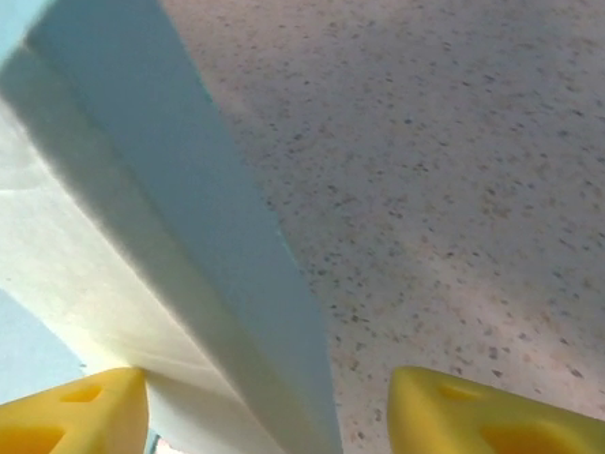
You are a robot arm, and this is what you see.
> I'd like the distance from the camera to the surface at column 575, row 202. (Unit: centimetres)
22.7 centimetres
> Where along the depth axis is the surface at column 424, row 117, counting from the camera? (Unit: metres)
0.275 metres
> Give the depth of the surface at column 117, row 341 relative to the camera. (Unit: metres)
0.086 metres
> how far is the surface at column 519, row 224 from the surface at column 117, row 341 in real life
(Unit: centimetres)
19.2 centimetres
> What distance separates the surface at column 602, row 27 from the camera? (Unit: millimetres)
255 millimetres
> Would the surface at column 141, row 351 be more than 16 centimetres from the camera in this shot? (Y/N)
N
